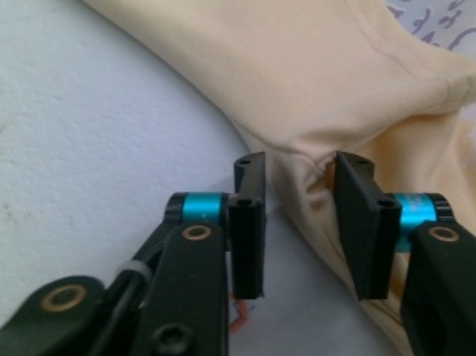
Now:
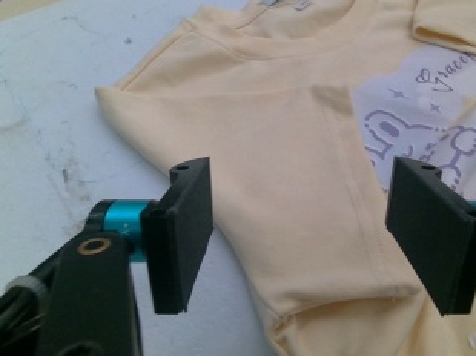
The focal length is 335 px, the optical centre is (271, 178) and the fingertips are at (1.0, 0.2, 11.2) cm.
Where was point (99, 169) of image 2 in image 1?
[3, 8]
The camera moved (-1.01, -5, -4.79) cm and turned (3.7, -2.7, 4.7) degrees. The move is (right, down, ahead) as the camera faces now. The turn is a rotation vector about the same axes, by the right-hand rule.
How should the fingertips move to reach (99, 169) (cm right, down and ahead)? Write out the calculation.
Match in image 1: (3, 8)
Lens distortion: small
With the camera's turn undone = (3, 8) rotated by (-3.7, 2.7, -4.7) degrees = (24, 60)
Disparity in y = 60 - 169 = -109 px
Pixels from centre = 60 - 178 = -118 px
Depth = (focal length × move down - pixels from centre × move ahead) / disparity = (335 × (-5) - (-118) × (-4.79)) / (-109) = (-1675 - 565.22) / (-109) = -2240.22 / (-109) = 20.6 cm
Right of the camera = (x - centre x) × depth / focal length = (99 - 271) × 20.6 / 335 = -10.6 cm
Down from the camera = (y - centre y) × depth / focal length = (169 - 178) × 20.6 / 335 = -0.6 cm
From the fingertips = (right, down, depth) - fingertips = (-10.6, -0.6, 20.6) - (1.0, 0.2, 11.2) = (-11.6, -0.8, 9.4) cm
If I closed now, would that point be between the fingertips? no
